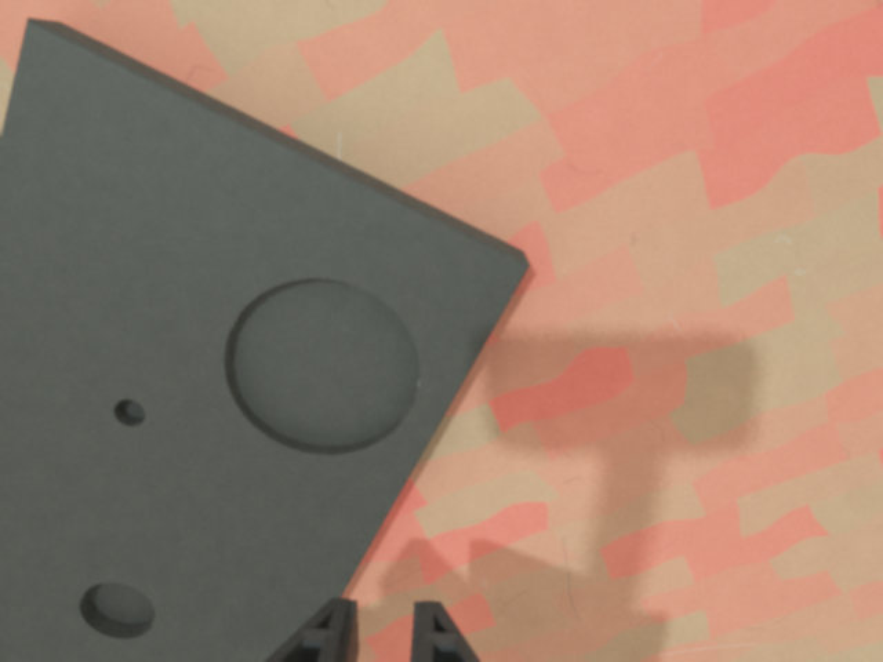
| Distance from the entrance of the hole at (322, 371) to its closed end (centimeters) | 0.4 cm |
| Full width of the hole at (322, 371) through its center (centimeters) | 4.2 cm |
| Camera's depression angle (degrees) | 68° |
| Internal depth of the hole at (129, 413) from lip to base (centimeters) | 0.4 cm |
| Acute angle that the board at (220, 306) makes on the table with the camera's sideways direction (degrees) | 64° |
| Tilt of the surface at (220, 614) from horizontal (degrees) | 0° |
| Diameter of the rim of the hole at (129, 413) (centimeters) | 0.7 cm |
